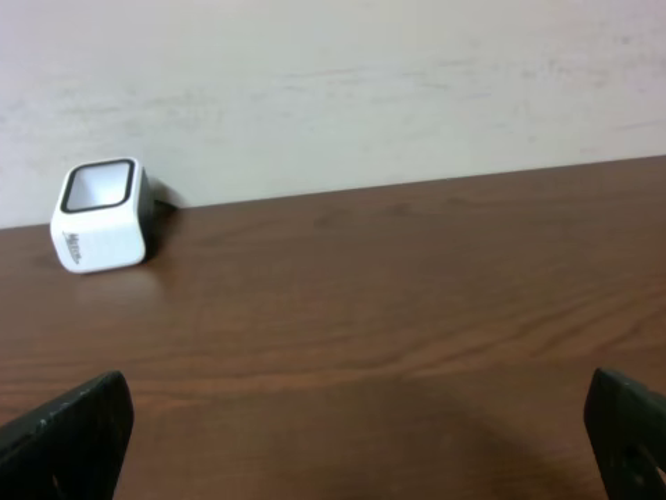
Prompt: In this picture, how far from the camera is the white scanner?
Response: 18.1 inches

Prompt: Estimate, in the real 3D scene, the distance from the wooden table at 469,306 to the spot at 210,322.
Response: 8.6 inches

